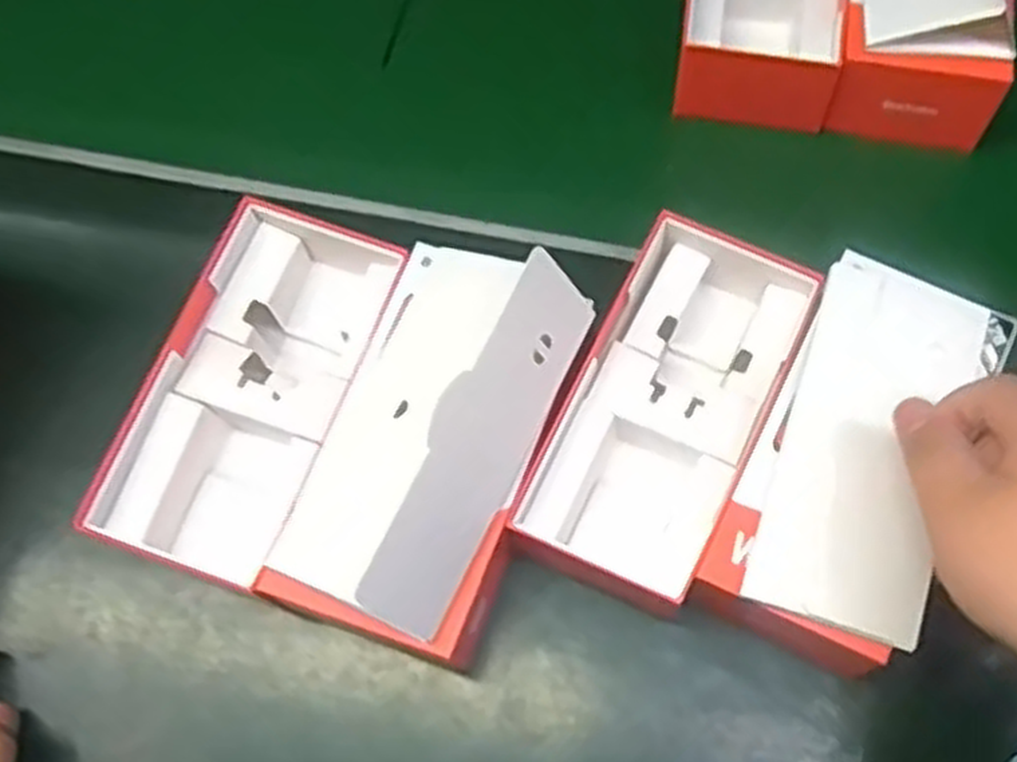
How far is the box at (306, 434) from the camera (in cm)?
44.1
